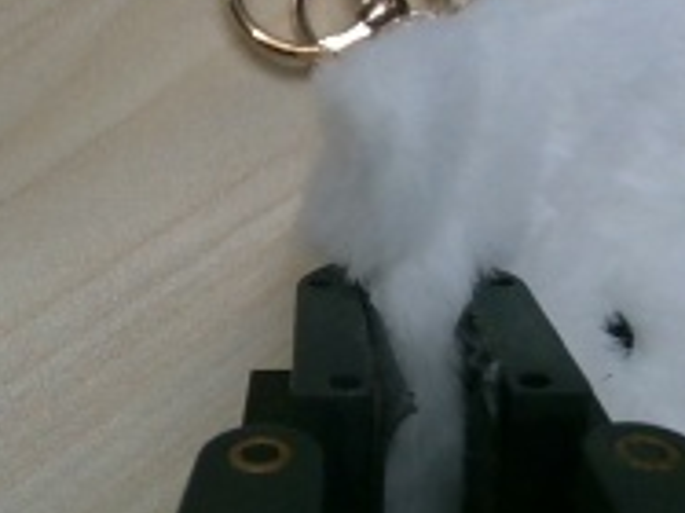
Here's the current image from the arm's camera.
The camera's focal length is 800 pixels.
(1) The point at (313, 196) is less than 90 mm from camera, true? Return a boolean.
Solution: False
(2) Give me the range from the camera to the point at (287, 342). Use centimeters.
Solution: Around 12.7 cm
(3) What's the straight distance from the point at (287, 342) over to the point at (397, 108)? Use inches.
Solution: Around 1.8 in
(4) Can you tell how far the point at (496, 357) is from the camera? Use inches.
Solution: Around 3.2 in
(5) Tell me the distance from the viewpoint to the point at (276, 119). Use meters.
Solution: Around 0.140 m
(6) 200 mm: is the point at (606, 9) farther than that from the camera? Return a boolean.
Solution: False
